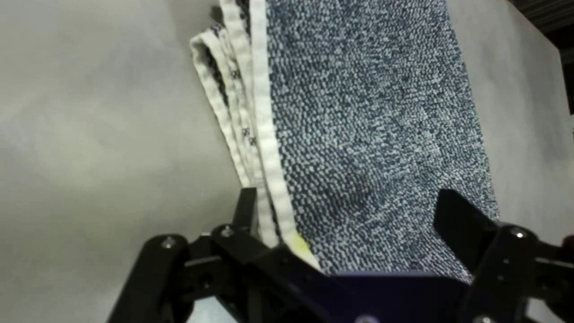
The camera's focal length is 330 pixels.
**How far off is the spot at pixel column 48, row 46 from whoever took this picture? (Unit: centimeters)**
12.1 centimeters.

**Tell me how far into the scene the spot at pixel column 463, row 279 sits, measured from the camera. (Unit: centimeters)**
20.9 centimeters, roughly.

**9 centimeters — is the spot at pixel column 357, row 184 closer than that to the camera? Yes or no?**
No.

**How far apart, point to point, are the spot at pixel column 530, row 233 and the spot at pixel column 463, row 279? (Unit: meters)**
Roughly 0.110 meters.

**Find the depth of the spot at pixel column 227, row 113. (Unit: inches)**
It's about 6.3 inches away.

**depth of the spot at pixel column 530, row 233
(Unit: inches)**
It's 4.5 inches away.

